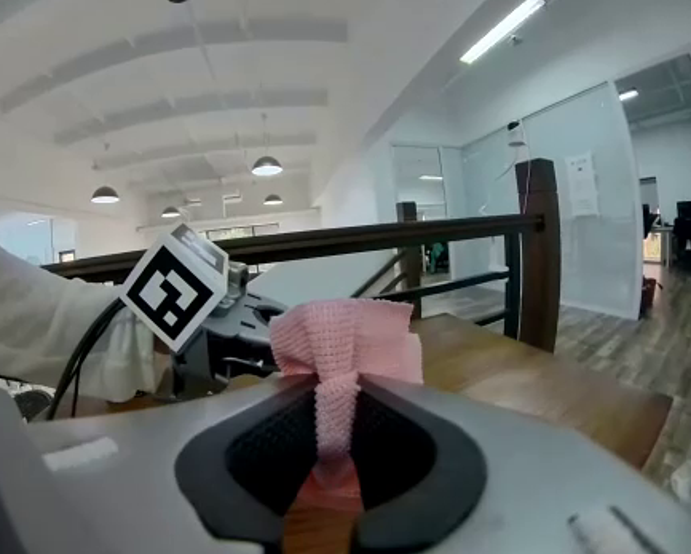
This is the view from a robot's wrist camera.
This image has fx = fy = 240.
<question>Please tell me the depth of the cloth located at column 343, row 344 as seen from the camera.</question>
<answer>100 millimetres.</answer>
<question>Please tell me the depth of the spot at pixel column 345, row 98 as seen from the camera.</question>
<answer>3043 millimetres.</answer>
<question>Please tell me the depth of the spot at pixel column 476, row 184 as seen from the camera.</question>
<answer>3662 millimetres.</answer>
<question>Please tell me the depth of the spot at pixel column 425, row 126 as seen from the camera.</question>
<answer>3446 millimetres.</answer>
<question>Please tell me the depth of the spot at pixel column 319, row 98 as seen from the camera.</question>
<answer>3844 millimetres.</answer>
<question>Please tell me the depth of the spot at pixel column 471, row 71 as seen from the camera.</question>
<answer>2822 millimetres.</answer>
